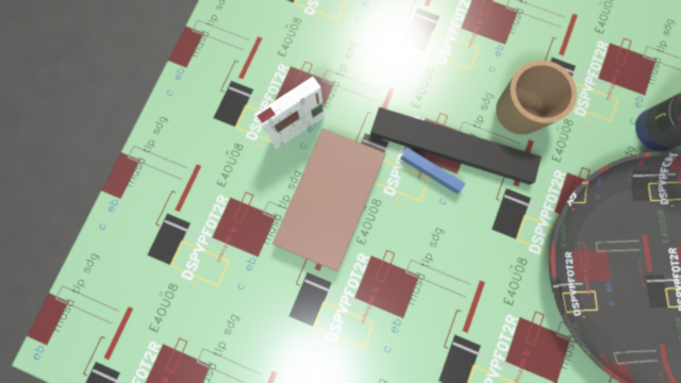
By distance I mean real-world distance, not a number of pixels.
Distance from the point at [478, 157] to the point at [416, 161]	6.4 centimetres
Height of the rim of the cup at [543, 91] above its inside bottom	4.6 centimetres
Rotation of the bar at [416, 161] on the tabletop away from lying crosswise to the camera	33 degrees
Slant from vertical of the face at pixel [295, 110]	1 degree
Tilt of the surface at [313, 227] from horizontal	0 degrees
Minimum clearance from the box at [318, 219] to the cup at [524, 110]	12.6 centimetres
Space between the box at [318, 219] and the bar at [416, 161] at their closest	1.6 centimetres
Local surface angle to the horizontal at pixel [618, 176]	29 degrees
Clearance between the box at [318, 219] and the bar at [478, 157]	1.7 centimetres
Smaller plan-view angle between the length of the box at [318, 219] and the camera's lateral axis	68 degrees
